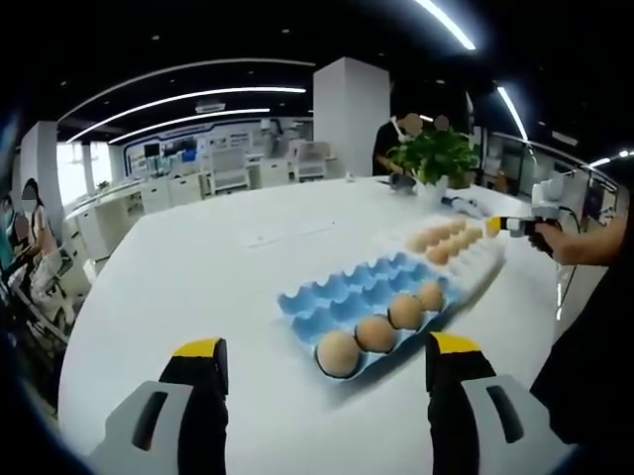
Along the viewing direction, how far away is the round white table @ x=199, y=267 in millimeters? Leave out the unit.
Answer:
372
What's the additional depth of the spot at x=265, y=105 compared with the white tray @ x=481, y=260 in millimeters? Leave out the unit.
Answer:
4885
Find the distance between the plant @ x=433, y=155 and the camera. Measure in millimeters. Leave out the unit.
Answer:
667
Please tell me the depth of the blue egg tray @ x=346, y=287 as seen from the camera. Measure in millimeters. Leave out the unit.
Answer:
291
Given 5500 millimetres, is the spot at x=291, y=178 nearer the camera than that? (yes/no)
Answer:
Yes
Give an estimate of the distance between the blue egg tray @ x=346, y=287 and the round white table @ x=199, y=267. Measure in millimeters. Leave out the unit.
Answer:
294
